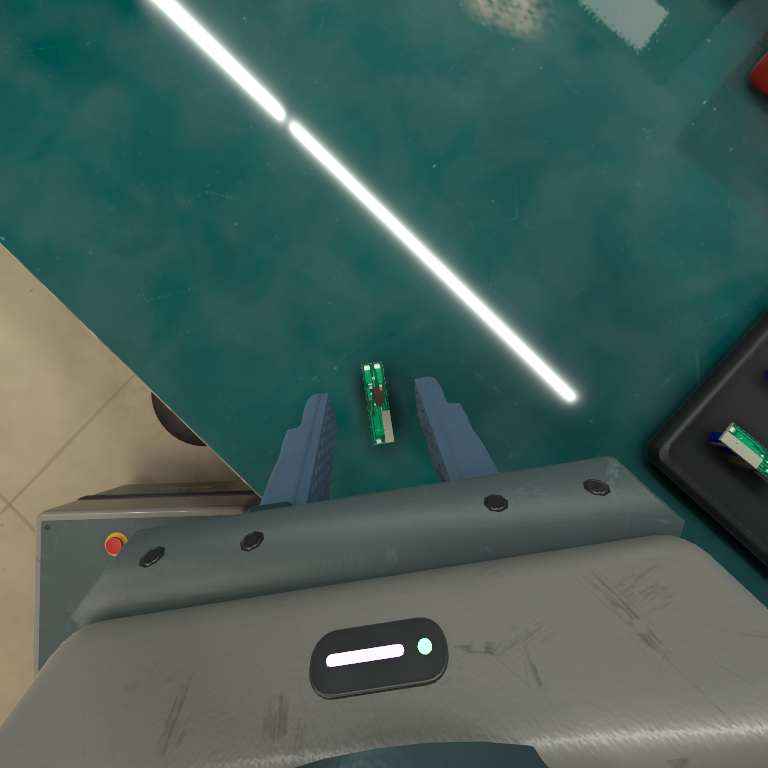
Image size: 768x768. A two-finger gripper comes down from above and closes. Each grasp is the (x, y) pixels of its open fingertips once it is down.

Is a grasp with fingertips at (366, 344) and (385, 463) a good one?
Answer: Yes

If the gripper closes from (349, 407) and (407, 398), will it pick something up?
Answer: Yes

